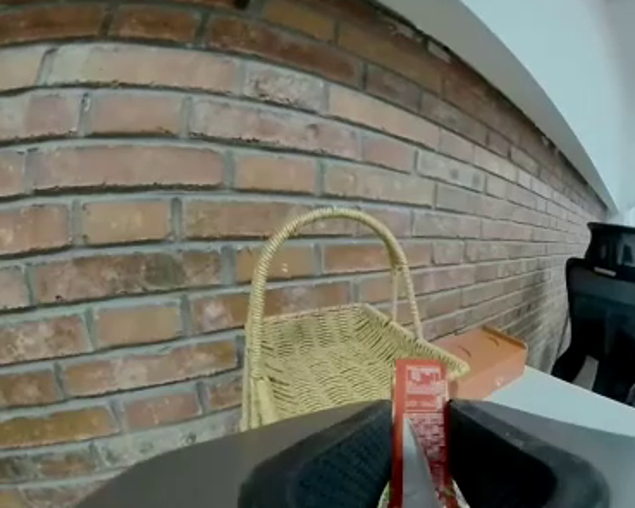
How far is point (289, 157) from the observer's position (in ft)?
1.17

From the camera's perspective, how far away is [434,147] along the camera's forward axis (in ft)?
1.49

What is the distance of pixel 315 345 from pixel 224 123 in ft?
0.94

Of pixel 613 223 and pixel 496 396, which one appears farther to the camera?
pixel 613 223

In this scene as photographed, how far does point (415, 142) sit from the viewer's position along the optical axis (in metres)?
0.43

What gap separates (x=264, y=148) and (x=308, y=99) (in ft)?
0.32

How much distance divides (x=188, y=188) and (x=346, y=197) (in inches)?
8.38

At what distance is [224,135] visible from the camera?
1.049ft

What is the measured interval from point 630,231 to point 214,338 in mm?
1081

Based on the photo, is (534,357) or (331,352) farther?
(534,357)

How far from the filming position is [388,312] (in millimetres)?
458

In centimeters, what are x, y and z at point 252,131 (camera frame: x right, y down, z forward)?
(-8.8, -15.2, 33.2)

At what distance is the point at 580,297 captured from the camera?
636mm

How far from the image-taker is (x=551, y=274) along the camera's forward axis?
0.84 meters

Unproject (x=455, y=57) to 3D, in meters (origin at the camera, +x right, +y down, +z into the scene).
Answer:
(0.254, -0.434, 0.436)

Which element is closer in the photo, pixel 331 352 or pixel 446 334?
pixel 331 352

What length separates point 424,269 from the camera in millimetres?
483

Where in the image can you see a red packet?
(422, 445)
